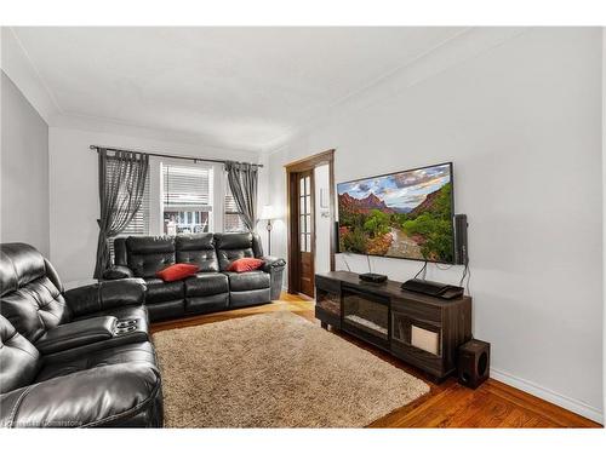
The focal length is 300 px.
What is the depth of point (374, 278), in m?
2.824
